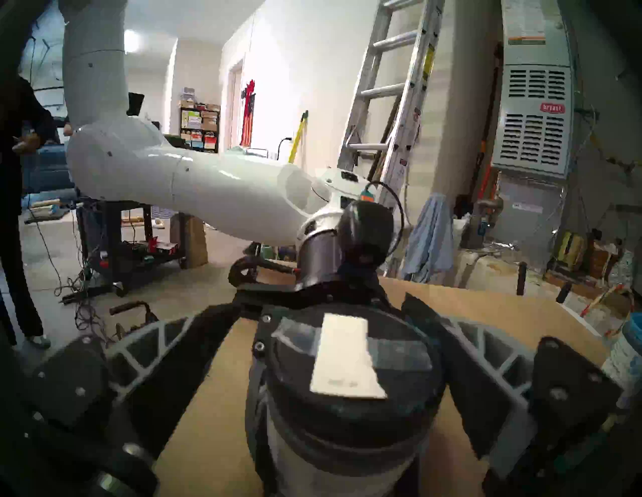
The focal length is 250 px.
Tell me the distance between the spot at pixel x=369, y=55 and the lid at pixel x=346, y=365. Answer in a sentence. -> It comes to 1671 mm.
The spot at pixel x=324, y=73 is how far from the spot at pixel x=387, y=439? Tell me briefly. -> About 2469 mm apart.
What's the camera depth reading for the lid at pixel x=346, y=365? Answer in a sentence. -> It's about 80 mm away.
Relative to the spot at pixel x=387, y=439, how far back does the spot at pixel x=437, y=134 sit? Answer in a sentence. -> The spot at pixel x=437, y=134 is farther by 1192 mm.
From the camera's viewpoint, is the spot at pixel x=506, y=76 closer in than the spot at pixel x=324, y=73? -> Yes.
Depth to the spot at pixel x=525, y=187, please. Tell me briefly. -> Estimated at 1086 mm.
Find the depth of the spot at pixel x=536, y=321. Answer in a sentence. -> I'd say 269 mm.
